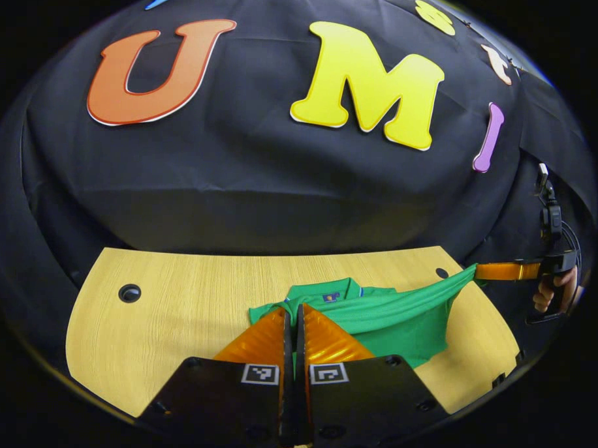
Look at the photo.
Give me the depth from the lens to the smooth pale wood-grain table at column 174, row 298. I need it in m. about 0.33 m
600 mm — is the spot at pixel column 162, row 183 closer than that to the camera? yes
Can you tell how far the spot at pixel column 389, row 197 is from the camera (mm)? about 469 mm
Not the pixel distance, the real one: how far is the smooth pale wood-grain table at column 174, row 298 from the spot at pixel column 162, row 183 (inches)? about 10 in
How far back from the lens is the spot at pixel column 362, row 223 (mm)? about 507 mm
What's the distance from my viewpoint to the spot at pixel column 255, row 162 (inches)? about 14 in
